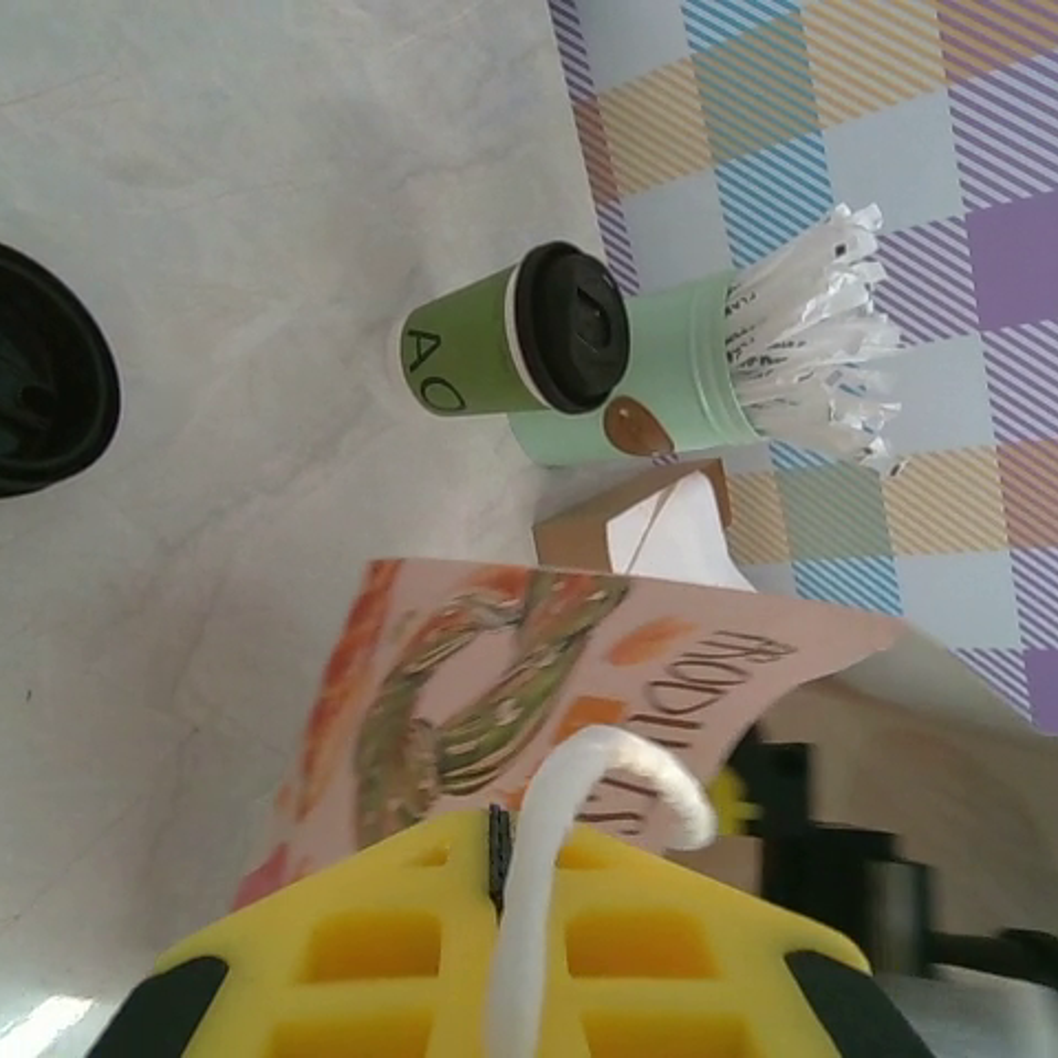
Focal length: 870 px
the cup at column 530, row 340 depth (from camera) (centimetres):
42
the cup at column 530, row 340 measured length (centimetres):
13
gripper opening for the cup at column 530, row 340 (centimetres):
7
